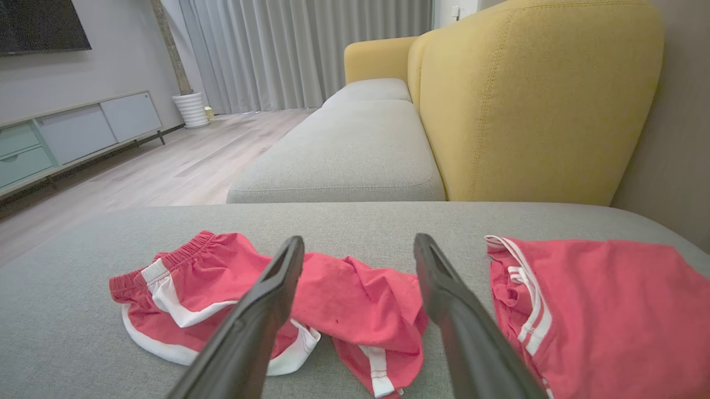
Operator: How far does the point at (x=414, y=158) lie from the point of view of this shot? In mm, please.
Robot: 726 millimetres, roughly.
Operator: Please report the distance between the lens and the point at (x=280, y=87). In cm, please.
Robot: Looks like 365.1 centimetres.
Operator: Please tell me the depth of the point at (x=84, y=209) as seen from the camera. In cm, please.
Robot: Estimated at 151.2 centimetres.
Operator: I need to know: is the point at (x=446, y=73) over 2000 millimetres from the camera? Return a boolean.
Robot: False
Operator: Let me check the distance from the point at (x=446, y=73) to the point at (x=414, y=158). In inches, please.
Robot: 10.1 inches
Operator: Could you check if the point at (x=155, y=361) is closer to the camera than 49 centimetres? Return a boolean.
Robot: True
